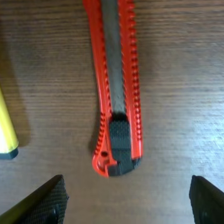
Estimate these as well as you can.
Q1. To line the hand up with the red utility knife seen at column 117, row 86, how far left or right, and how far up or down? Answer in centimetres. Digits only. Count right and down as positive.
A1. [-0.7, -3.3]

